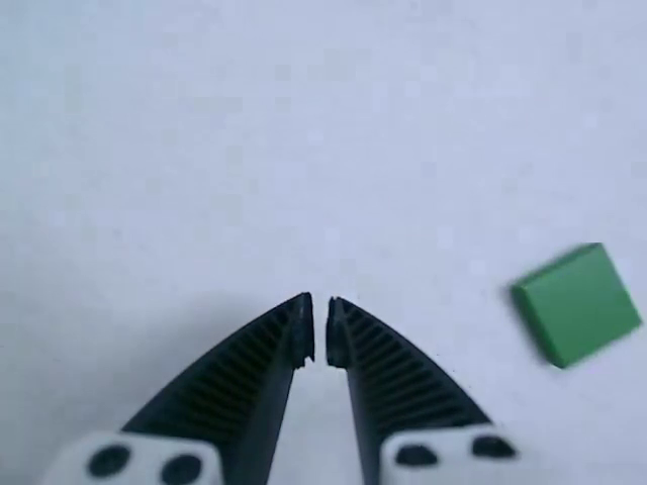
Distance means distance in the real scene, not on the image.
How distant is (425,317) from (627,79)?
0.13 metres

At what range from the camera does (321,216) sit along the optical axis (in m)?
0.17

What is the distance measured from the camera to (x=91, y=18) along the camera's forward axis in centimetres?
17.1

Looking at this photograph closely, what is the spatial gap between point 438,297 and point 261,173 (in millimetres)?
83

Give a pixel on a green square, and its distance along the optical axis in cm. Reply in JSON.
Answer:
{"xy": [576, 304], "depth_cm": 17.9}

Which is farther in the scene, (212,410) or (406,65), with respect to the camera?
(406,65)

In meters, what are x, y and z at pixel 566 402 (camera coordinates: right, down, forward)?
(0.093, 0.063, 0.181)

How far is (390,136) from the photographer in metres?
0.18

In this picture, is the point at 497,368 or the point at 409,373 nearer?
the point at 409,373

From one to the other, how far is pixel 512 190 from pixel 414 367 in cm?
10.9

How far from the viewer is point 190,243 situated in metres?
0.17

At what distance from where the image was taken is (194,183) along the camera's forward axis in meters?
0.17

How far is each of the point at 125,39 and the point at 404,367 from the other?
0.16 m

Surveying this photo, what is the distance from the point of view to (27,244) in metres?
0.16

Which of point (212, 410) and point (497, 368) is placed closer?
point (212, 410)

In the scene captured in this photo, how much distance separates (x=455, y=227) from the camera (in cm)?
17.8

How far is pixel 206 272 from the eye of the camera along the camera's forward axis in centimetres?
16.9

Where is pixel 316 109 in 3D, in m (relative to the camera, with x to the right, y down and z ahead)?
(-0.006, -0.051, 0.176)
